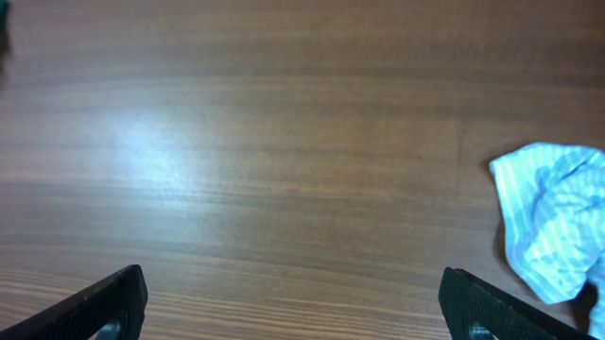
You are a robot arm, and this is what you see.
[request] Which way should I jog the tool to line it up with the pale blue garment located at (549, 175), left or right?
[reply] I'd say right.
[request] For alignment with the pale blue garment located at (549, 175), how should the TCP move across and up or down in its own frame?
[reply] Shift 25.9 centimetres right and 6.6 centimetres down.
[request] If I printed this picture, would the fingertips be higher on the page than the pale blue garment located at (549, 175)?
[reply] No.
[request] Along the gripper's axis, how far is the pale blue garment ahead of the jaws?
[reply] Approx. 21.5 centimetres.
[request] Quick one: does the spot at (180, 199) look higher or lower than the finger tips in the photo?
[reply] In the photo, the spot at (180, 199) appears higher than the finger tips.
